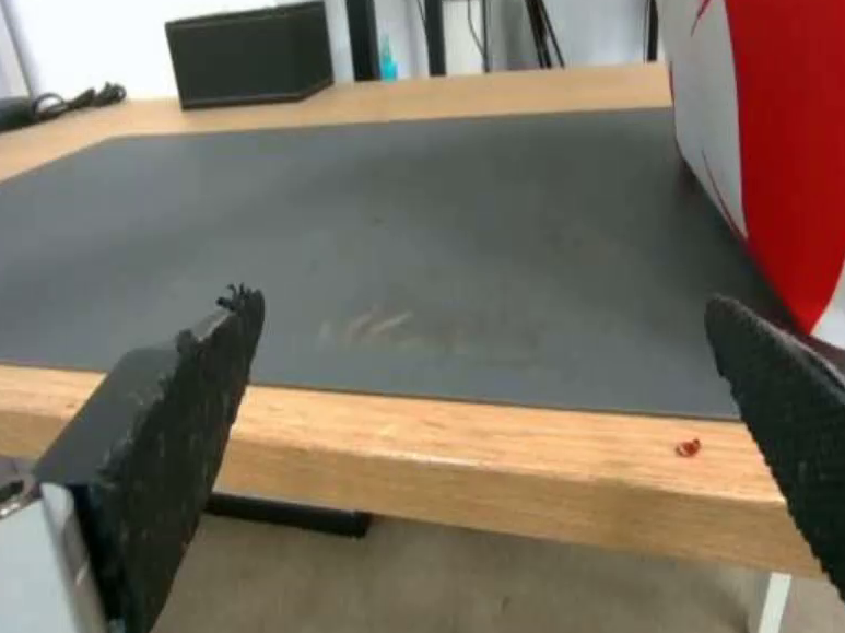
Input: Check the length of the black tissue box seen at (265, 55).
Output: 22.6 cm
